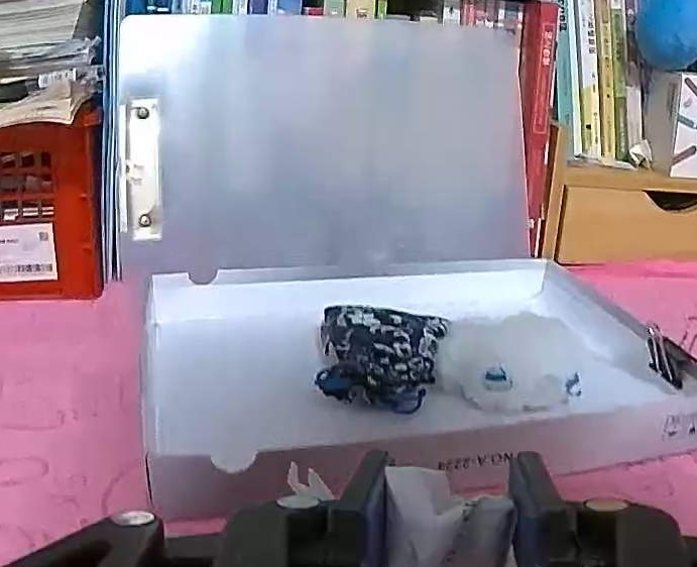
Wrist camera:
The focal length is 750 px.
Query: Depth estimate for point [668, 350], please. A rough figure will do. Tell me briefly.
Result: It's roughly 0.42 m from the lens.
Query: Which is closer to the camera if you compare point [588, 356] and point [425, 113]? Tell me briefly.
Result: The closer one is point [588, 356].
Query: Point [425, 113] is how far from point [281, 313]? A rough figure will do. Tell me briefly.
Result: The distance is about 0.20 m.
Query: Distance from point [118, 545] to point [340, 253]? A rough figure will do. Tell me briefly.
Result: approx 0.48 m
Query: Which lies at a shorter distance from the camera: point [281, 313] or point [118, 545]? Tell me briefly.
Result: Pretty sure it's point [118, 545].
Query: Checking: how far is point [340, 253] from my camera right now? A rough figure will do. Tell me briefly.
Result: Depth: 0.57 m.
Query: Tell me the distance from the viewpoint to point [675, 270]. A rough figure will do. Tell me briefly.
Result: That's 0.65 m.
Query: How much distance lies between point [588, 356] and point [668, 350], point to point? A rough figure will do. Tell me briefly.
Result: Around 0.07 m, point to point.
